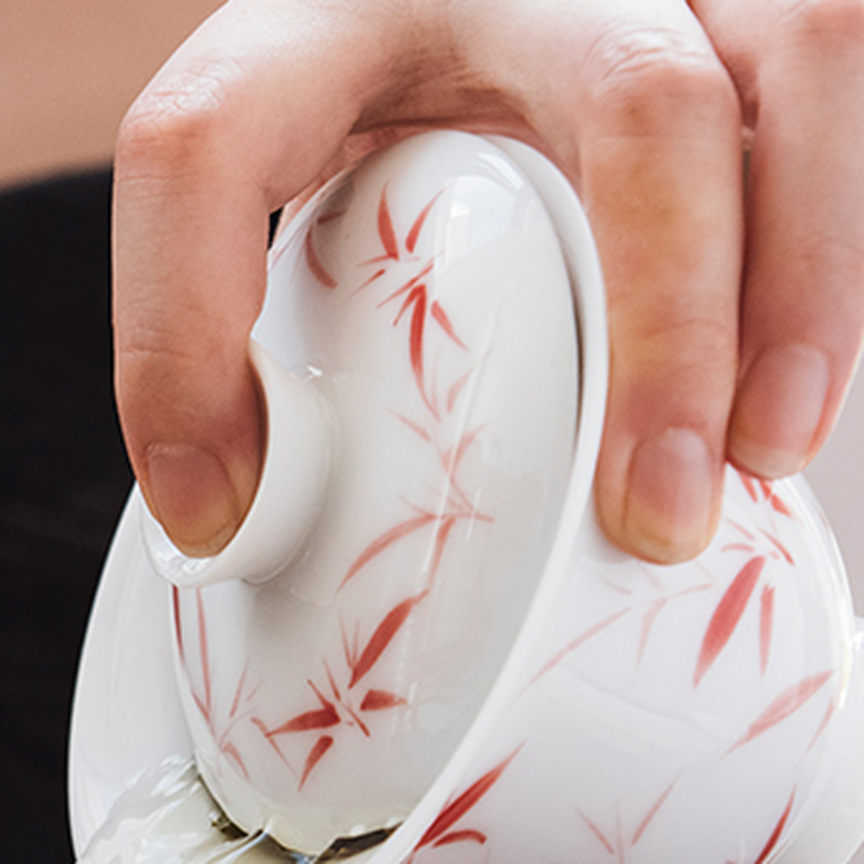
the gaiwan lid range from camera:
14in
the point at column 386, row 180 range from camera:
15in
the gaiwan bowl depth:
14in
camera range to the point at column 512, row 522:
14in
